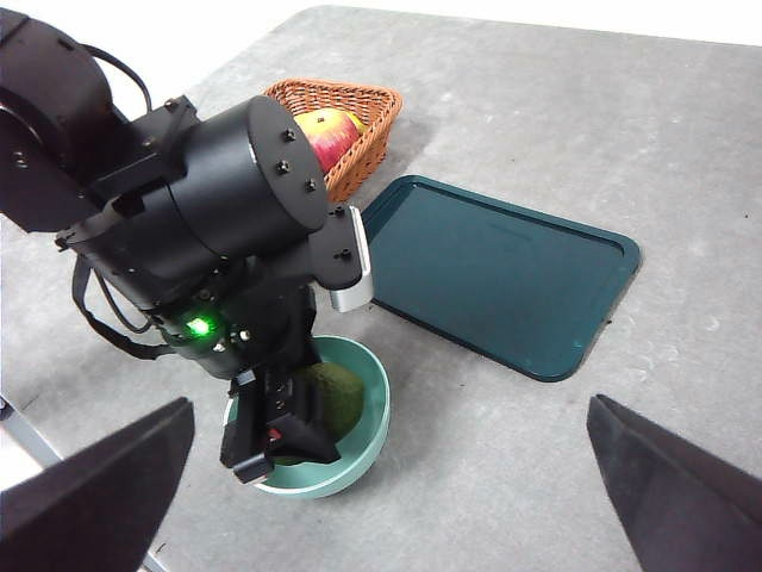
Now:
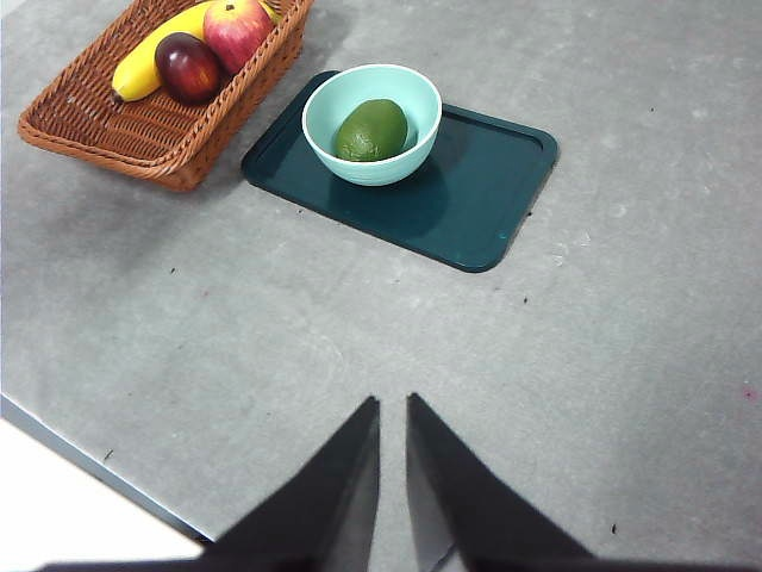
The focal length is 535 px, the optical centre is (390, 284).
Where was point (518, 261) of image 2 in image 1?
[595, 373]
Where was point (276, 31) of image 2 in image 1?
[361, 140]
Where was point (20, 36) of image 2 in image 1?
hidden
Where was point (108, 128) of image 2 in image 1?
hidden
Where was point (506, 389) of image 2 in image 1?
[579, 520]
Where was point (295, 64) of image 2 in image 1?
[378, 169]
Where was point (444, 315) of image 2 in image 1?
[512, 427]
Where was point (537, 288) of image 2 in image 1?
hidden
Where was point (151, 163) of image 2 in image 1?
hidden
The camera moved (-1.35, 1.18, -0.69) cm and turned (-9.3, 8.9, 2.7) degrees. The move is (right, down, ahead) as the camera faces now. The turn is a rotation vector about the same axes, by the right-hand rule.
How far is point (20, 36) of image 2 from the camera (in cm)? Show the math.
Same point in image 1: hidden, so can't triangulate
Depth by eye ≈ 69.2 cm
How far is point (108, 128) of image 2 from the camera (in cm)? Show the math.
Same point in image 1: hidden, so can't triangulate
Depth by eye ≈ 56.2 cm
